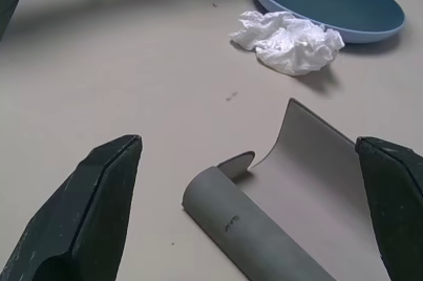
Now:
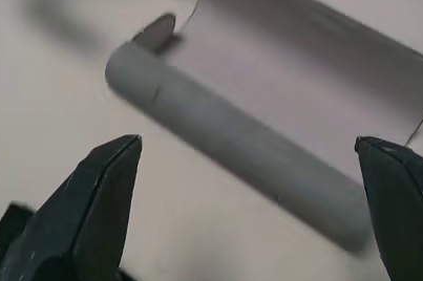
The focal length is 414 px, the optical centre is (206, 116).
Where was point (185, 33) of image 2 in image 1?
[256, 171]
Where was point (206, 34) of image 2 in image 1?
[276, 177]
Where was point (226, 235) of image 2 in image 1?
out of view
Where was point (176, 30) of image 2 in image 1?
[250, 168]
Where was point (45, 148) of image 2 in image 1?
hidden
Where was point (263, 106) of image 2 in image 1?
[324, 260]
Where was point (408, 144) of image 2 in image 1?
out of view
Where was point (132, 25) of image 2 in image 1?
[210, 152]
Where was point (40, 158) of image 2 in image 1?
hidden
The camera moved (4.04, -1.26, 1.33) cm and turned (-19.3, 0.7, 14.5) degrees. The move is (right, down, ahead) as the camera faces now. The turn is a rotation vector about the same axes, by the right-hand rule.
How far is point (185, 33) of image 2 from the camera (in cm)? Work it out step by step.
In image 1: (256, 171)
Lens distortion: small
Corrected for the turn = (256, 171) rotated by (19.3, -0.7, -14.5) degrees = (246, 18)
Shift in x = 246 - 185 = 61 px
Pixels from centre = 246 - 206 = 40 px
Depth = (focal length · move right - pixels from centre · move ahead) / shift = (414 · 4.04 - 40 · 1.33) / 61 = (1672.56 - 53.2) / 61 = 1619.36 / 61 = 26.5 cm
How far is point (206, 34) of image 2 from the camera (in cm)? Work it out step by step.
In image 1: (276, 177)
Lens distortion: small
Corrected for the turn = (276, 177) rotated by (19.3, -0.7, -14.5) degrees = (267, 18)
Shift in x = 267 - 206 = 61 px
Pixels from centre = 267 - 206 = 61 px
Depth = (focal length · move right - pixels from centre · move ahead) / shift = (414 · 4.04 - 61 · 1.33) / 61 = (1672.56 - 81.13) / 61 = 1591.43 / 61 = 26.1 cm
